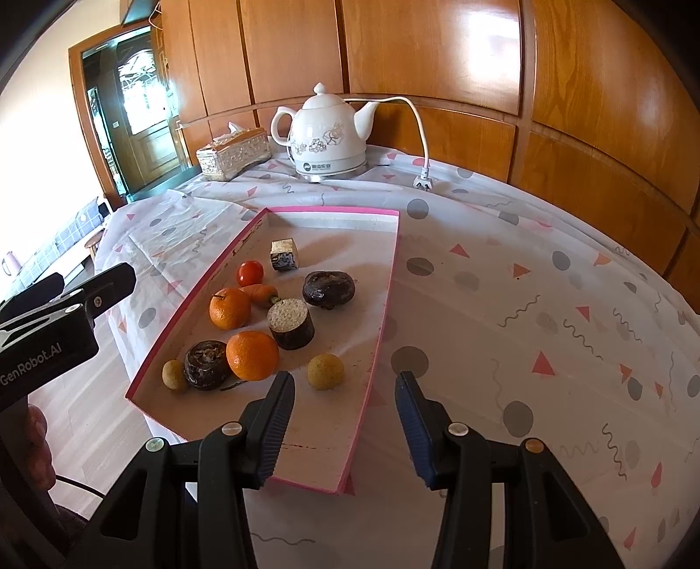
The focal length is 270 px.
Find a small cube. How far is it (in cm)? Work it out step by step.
Pixel: (283, 254)
Opposite edges: (281, 239), (286, 270)
Span in pixels = sqrt((286 - 281)**2 + (270 - 239)**2) = 31 px
Real span ~ 3.3 cm
Depth = focal length * real span / span in pixels = 270 * 3.3 / 31 = 28.7 cm
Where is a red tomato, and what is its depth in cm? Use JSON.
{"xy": [251, 271], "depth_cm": 26.6}
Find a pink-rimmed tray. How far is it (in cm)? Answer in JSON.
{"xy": [351, 240], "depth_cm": 32.3}
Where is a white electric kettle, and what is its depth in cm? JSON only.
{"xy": [329, 133], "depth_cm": 41.2}
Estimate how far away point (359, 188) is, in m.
0.41
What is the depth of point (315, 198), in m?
0.40
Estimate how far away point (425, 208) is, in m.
0.35
